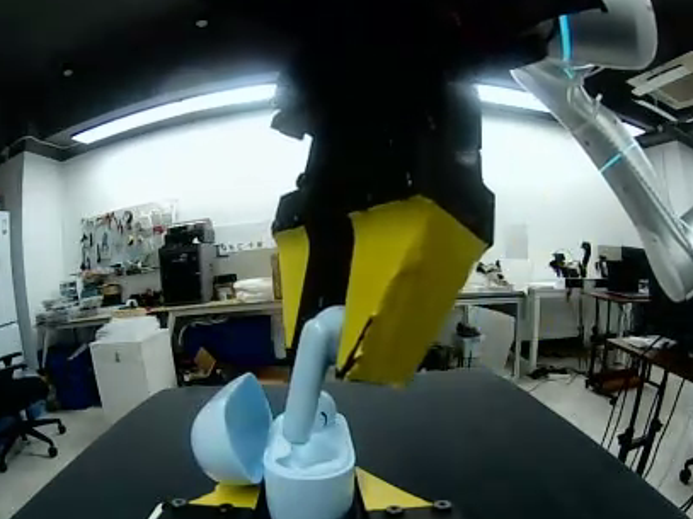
Of the pale blue earbud at x=314, y=353 and the point at x=280, y=142, the one farther from the camera is the point at x=280, y=142.
Relative to the camera, the point at x=101, y=145 sits at a depth of 10 feet.
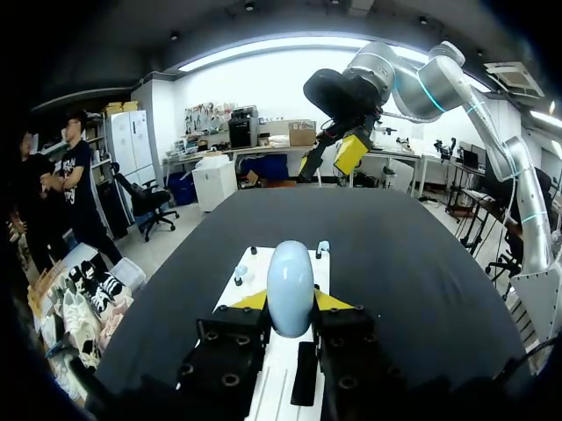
Of the pale blue earbud case at x=290, y=288 and the point at x=440, y=175, the one farther from the camera is the point at x=440, y=175.
Relative to the camera, the point at x=265, y=273 sits at a depth of 1 foot.
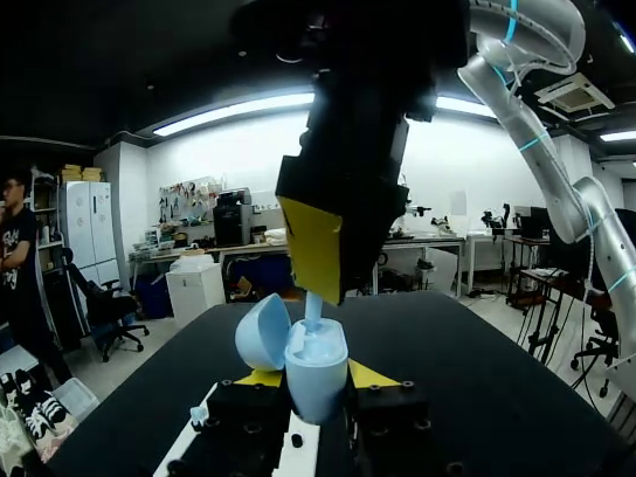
Of the lid at x=261, y=332 and the point at x=519, y=202, the one farther from the camera is the point at x=519, y=202.
Relative to the camera, the point at x=270, y=246 sits at a depth of 8 feet.
